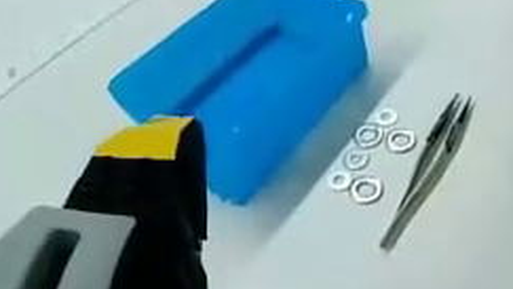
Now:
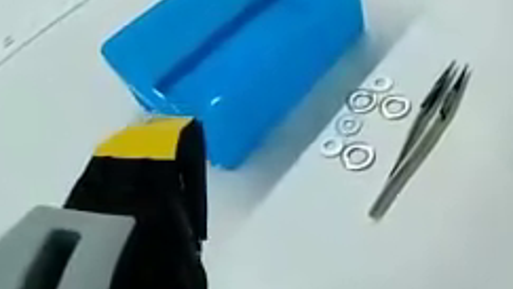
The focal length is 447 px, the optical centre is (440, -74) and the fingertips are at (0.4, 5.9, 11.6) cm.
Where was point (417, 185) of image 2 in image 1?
[424, 217]
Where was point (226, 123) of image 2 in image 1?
[234, 157]
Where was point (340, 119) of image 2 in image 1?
[348, 153]
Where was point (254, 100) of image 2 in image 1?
[260, 135]
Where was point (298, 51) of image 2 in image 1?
[304, 88]
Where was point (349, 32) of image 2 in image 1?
[353, 67]
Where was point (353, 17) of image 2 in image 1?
[357, 52]
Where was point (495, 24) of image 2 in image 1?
[495, 55]
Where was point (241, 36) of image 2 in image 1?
[246, 71]
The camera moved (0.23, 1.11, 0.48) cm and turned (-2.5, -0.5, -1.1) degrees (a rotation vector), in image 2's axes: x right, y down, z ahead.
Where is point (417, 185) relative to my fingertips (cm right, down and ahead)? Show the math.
Match in image 1: (424, 217)
Lens distortion: too large to triangulate
Depth ≈ 20.6 cm
Right of the camera ≈ -1.2 cm
Down from the camera ≈ 13.7 cm
From the fingertips = (right, down, depth) - fingertips = (-1.2, 13.7, 20.6) - (0.4, 5.9, 11.6) = (-1.6, 7.8, 9.0) cm
Between the fingers? no
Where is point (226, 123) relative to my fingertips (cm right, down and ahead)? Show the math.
Match in image 1: (234, 157)
Lens distortion: too large to triangulate
Depth ≈ 20.1 cm
Right of the camera ≈ -11.3 cm
Down from the camera ≈ 10.5 cm
From the fingertips = (right, down, depth) - fingertips = (-11.3, 10.5, 20.1) - (0.4, 5.9, 11.6) = (-11.7, 4.6, 8.5) cm
Between the fingers? no
